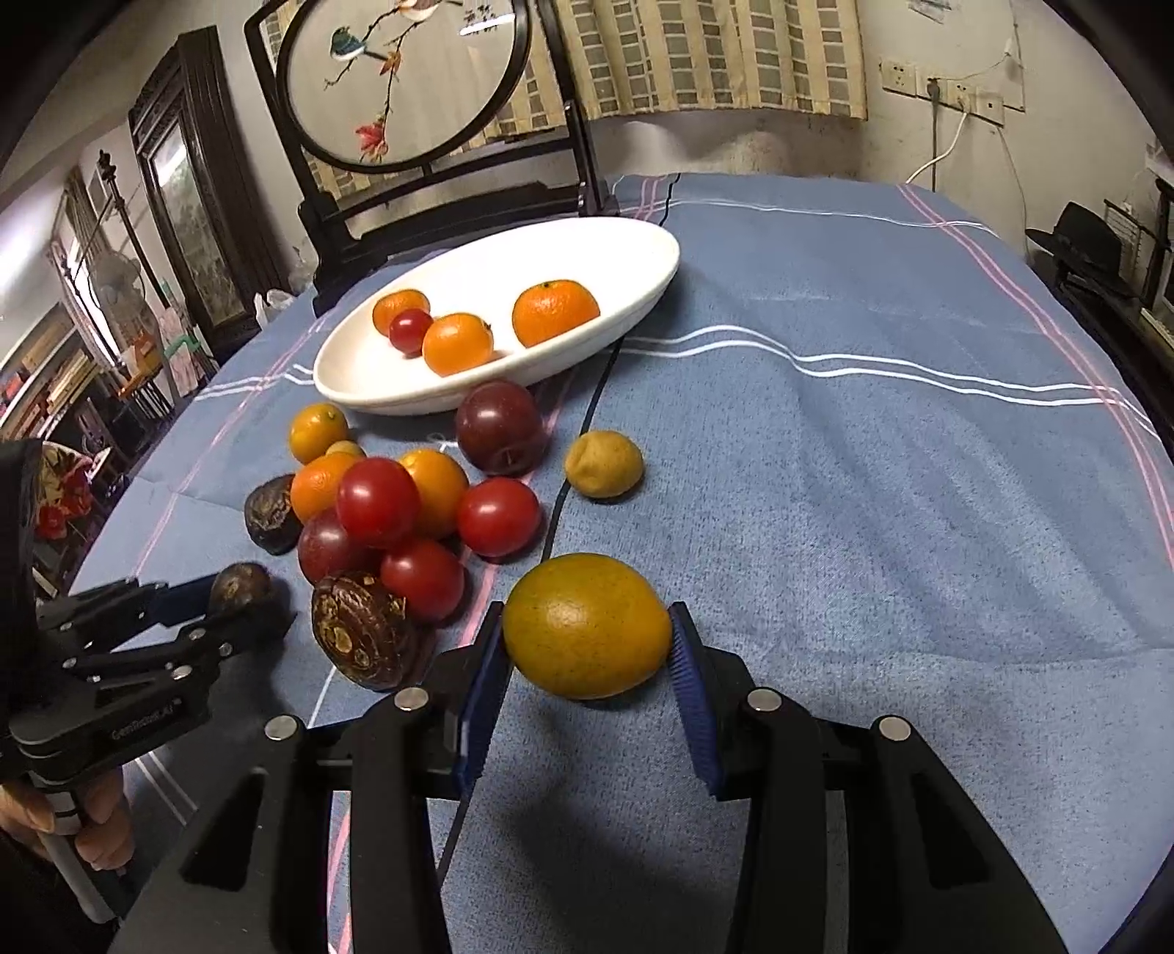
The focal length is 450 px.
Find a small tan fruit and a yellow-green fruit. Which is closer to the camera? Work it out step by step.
Small tan fruit: pixel (604, 464), depth ≈ 16.2 cm
Yellow-green fruit: pixel (588, 624), depth ≈ 9.9 cm
Comparison: 9.9 < 16.2
Closer: yellow-green fruit
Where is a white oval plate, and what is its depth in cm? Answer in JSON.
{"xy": [632, 265], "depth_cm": 28.6}
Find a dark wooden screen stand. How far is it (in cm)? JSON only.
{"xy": [441, 177], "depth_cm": 36.9}
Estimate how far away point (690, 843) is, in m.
0.091
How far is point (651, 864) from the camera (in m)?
0.089
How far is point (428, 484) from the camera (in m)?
0.159
